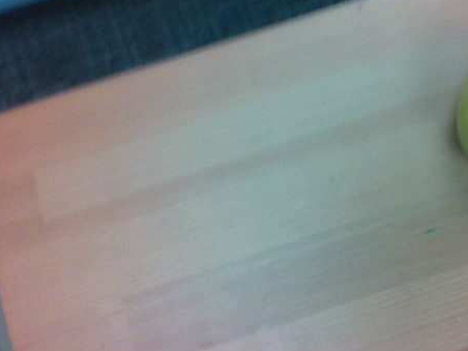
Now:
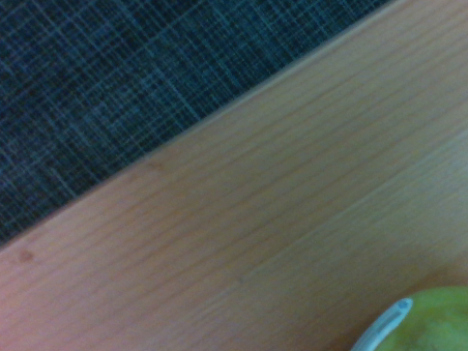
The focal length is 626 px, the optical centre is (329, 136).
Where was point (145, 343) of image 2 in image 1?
[394, 55]
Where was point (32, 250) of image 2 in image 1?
[363, 6]
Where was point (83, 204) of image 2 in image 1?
out of view
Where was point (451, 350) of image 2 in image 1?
out of view
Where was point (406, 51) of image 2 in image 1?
out of view
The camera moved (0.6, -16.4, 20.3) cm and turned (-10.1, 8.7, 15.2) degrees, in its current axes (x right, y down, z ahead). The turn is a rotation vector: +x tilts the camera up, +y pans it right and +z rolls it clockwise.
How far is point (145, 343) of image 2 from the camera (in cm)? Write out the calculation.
Match in image 1: (394, 55)
Lens distortion: small
Corrected for the turn = (394, 55) rotated by (10.1, -8.7, -15.2) degrees = (261, -62)
Parallax in y = -62 − 343 = -405 px
Pixels from centre = -62 − 136 = -198 px
Depth = (focal length × move down − pixels from centre × move ahead) ÷ parallax = (626 × (-16.4) − (-198) × 20.3) ÷ (-405) = (-10266.4 − (-4019.4)) ÷ (-405) = -6247 ÷ (-405) = 15.4 cm
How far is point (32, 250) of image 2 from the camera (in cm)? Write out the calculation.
Match in image 1: (363, 6)
Lens distortion: small
Corrected for the turn = (363, 6) rotated by (10.1, -8.7, -15.2) degrees = (215, -107)
Parallax in y = -107 − 250 = -357 px
Pixels from centre = -107 − 136 = -243 px
Depth = (focal length × move down − pixels from centre × move ahead) ÷ parallax = (626 × (-16.4) − (-243) × 20.3) ÷ (-357) = (-10266.4 − (-4932.9)) ÷ (-357) = -5333.5 ÷ (-357) = 14.9 cm
